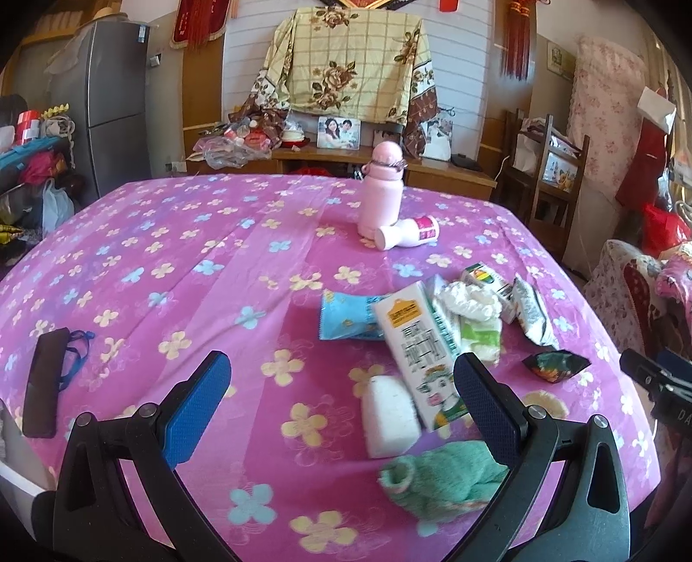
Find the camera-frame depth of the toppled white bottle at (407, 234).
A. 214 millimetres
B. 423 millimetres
B. 423 millimetres

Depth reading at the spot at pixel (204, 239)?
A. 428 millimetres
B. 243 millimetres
A. 428 millimetres

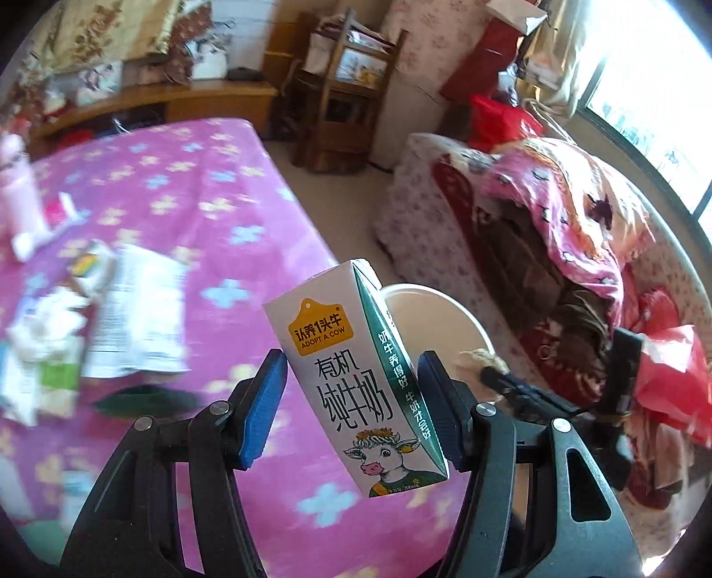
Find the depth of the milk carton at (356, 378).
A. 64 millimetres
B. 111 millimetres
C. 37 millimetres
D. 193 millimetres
B. 111 millimetres

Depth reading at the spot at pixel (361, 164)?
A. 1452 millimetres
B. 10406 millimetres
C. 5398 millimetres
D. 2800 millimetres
A. 1452 millimetres

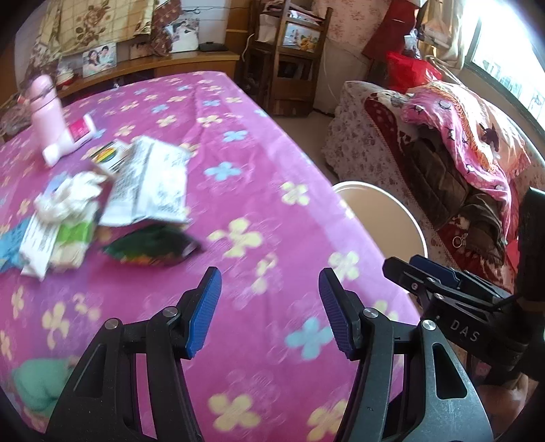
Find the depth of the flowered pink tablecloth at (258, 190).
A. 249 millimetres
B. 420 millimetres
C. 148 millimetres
A. 249 millimetres

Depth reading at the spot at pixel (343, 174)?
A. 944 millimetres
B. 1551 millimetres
A. 944 millimetres

